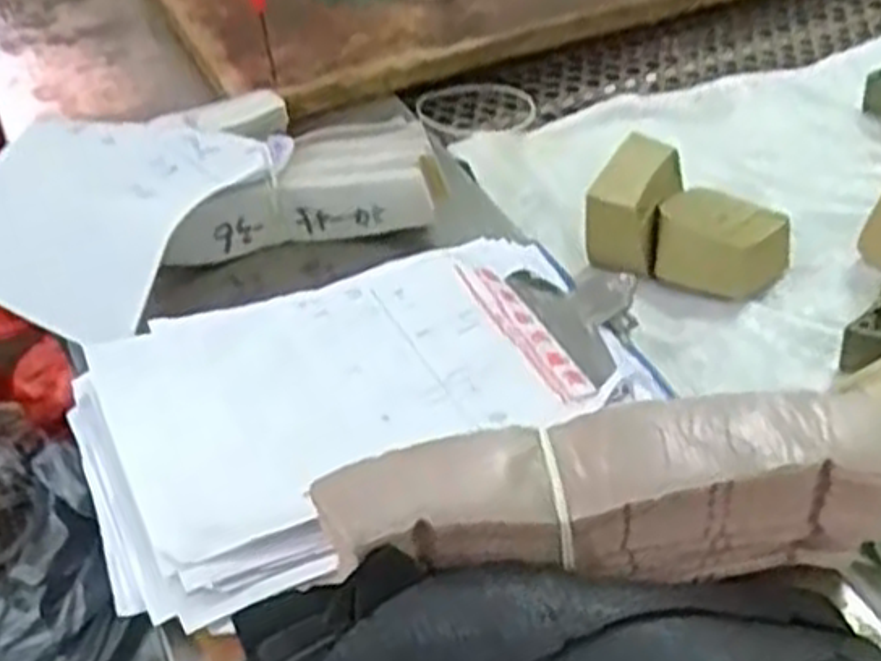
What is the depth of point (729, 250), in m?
0.525
